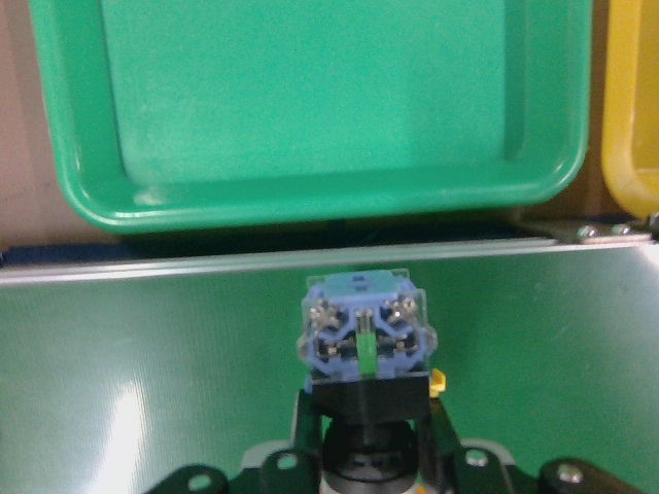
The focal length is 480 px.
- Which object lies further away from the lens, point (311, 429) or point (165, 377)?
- Point (165, 377).
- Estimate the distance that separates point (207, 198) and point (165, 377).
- About 88 mm.
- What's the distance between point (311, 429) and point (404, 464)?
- About 29 mm.
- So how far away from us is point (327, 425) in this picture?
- About 160 mm.
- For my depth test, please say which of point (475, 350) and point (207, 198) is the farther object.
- Point (207, 198).
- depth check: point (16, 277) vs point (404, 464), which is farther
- Point (16, 277).
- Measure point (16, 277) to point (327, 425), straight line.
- About 135 mm.
